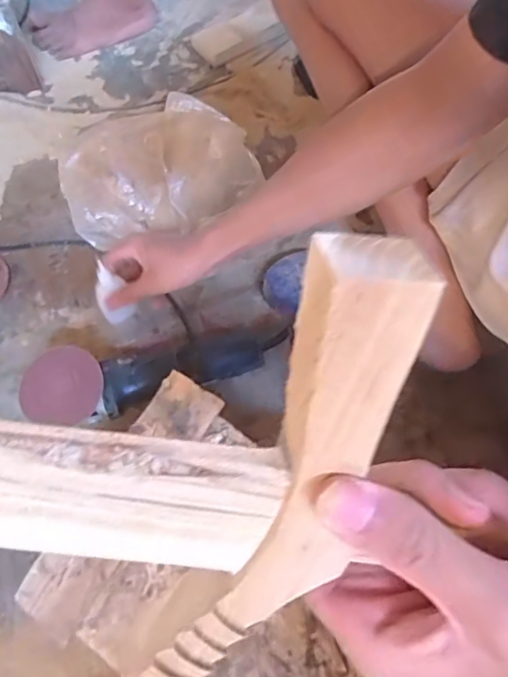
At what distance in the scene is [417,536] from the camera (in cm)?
17.8

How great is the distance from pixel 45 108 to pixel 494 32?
31.46 inches

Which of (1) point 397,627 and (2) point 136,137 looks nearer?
(1) point 397,627

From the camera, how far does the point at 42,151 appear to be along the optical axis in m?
0.82

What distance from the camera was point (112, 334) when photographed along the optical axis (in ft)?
2.37

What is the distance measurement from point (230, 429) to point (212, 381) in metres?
0.15

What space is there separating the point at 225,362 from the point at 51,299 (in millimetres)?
284

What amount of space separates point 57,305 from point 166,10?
68.3 cm

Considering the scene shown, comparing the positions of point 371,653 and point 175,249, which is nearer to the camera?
point 371,653

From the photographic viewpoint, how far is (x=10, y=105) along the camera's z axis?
2.771ft

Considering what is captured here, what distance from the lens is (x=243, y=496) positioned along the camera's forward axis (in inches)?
7.44

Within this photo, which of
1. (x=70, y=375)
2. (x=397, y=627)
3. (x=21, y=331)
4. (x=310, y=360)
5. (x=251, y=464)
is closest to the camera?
(x=310, y=360)

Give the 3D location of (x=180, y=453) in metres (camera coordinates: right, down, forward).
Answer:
(-0.026, 0.037, 0.178)

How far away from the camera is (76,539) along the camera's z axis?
0.19 metres

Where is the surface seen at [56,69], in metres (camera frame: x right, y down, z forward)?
(-0.384, -0.520, 0.890)

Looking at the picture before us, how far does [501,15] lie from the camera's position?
293 millimetres

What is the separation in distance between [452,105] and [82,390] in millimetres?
459

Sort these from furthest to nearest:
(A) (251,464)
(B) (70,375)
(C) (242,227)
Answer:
(B) (70,375), (C) (242,227), (A) (251,464)

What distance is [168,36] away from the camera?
3.060 ft

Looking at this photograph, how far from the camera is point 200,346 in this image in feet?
2.22

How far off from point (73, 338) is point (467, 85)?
57.2 cm

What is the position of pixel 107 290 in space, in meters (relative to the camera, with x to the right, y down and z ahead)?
(-0.179, -0.060, 0.604)
